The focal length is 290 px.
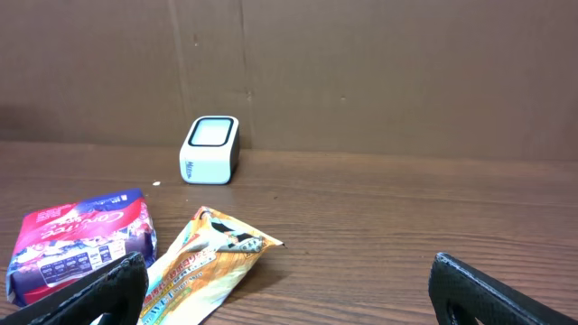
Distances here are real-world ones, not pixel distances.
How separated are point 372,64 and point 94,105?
0.63 m

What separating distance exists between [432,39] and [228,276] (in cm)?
51.4

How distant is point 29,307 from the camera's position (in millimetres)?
61

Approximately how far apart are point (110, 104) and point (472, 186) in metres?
0.77

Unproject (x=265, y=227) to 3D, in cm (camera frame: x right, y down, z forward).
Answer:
(-3.0, 9.1, 40.6)

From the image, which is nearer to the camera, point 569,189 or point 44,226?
point 44,226

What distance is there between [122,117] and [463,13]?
728 millimetres

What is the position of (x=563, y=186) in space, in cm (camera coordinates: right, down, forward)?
(46.5, 4.2, 48.8)

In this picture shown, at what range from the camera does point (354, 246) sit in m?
0.37

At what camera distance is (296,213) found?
43.4 centimetres

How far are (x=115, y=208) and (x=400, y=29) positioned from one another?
1.747ft

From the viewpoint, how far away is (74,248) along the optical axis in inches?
11.43

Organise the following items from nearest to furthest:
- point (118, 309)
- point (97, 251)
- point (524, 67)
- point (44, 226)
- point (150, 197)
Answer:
point (118, 309) < point (97, 251) < point (44, 226) < point (150, 197) < point (524, 67)

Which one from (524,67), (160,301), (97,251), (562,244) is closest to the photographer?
(160,301)

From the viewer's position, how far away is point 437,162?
0.58 meters

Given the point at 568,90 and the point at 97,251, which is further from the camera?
the point at 568,90

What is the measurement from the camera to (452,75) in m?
0.54

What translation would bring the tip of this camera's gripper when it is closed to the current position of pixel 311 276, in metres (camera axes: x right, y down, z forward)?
(0.028, 0.093, 0.230)

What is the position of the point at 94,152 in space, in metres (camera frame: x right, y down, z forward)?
(-0.435, -0.021, 0.659)

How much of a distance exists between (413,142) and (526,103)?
8.14 inches

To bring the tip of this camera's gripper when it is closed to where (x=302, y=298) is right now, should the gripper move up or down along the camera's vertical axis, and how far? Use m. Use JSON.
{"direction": "down", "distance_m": 0.105}

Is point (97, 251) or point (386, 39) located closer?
point (97, 251)

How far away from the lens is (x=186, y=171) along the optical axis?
505 mm

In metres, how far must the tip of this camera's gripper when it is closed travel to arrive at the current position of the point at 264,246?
0.21

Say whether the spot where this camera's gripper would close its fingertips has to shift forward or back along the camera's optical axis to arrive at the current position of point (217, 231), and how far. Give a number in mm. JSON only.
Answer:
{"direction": "forward", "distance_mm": 204}

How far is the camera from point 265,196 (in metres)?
0.48

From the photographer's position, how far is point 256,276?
0.33m
